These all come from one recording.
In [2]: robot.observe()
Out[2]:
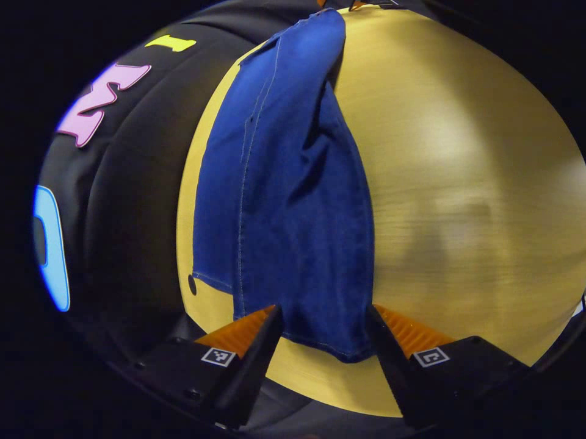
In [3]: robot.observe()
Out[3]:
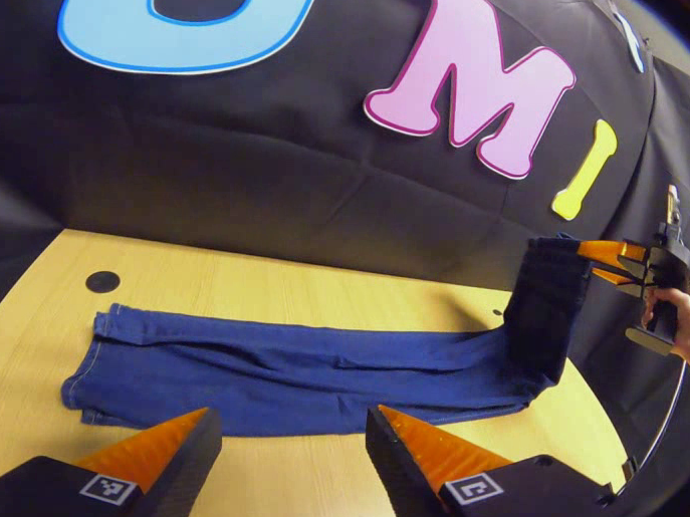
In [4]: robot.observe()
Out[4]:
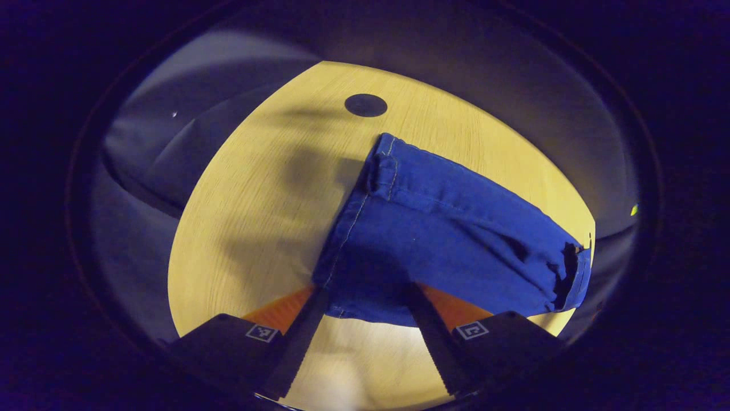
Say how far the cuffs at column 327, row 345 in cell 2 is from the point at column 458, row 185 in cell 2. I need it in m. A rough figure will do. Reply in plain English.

The direct distance between the cuffs at column 327, row 345 in cell 2 and the point at column 458, row 185 in cell 2 works out to 0.19 metres.

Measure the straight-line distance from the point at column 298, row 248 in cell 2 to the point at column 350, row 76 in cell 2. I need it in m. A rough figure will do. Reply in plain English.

From the point at column 298, row 248 in cell 2 to the point at column 350, row 76 in cell 2 it is 0.22 metres.

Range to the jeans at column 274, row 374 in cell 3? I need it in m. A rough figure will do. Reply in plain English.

The estimated depth of the jeans at column 274, row 374 in cell 3 from the camera is 0.36 metres.

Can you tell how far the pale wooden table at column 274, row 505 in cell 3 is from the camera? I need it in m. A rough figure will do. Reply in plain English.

The scene depth at the pale wooden table at column 274, row 505 in cell 3 is 0.22 metres.

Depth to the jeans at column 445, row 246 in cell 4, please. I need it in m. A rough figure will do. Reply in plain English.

The z-distance from the camera to the jeans at column 445, row 246 in cell 4 is 0.16 metres.

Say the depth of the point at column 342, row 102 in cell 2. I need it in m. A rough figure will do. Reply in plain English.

The point at column 342, row 102 in cell 2 has a depth from the camera of 0.16 metres.

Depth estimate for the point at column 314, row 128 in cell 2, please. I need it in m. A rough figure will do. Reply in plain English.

The distance between the lens and the point at column 314, row 128 in cell 2 is 0.18 metres.

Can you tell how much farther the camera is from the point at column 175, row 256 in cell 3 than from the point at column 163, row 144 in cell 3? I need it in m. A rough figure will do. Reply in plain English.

Seen from the camera, the point at column 175, row 256 in cell 3 lies further off than the point at column 163, row 144 in cell 3 by about 0.16 metres.

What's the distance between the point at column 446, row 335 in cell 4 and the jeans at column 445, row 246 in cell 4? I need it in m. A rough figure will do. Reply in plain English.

The segment joining the point at column 446, row 335 in cell 4 and the jeans at column 445, row 246 in cell 4 has a length of 0.11 metres.

